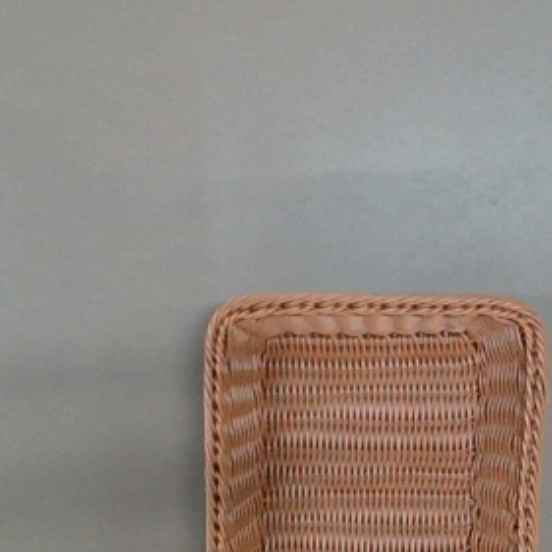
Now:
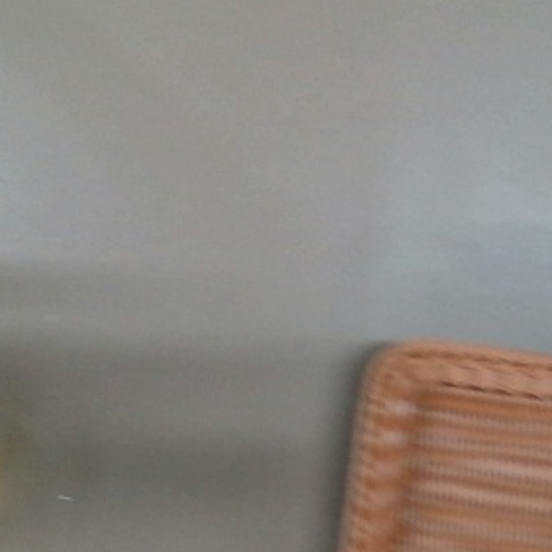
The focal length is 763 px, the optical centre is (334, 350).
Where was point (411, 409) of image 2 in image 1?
[257, 364]
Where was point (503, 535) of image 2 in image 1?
[366, 472]
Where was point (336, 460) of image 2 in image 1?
[197, 422]
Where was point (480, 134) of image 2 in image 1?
[288, 90]
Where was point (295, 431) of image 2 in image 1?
[154, 399]
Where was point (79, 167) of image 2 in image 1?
out of view
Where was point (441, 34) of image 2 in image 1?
out of view
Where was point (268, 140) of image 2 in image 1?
[85, 121]
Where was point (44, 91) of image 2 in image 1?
out of view
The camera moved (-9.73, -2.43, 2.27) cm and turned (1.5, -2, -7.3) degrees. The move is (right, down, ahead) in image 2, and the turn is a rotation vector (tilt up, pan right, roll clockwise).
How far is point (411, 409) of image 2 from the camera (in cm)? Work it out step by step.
In image 1: (257, 364)
Lens distortion: small
Corrected for the turn = (257, 364) rotated by (-1.5, 2, 7.3) degrees = (281, 376)
Parallax in x = 281 − 411 = -130 px
Pixels from centre = 281 − 334 = -53 px
Depth = (focal length × move right − pixels from centre × move ahead) / parallax = (763 × (-9.73) − (-53) × 2.27) / (-130) = (-7423.99 − (-120.31)) / (-130) = -7303.68 / (-130) = 56.2 cm
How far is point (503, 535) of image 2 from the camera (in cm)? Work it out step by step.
In image 1: (366, 472)
Lens distortion: small
Corrected for the turn = (366, 472) rotated by (-1.5, 2, 7.3) degrees = (376, 498)
Parallax in x = 376 − 503 = -127 px
Pixels from centre = 376 − 334 = 42 px
Depth = (focal length × move right − pixels from centre × move ahead) / parallax = (763 × (-9.73) − 42 × 2.27) / (-127) = (-7423.99 − 95.34) / (-127) = -7519.33 / (-127) = 59.2 cm
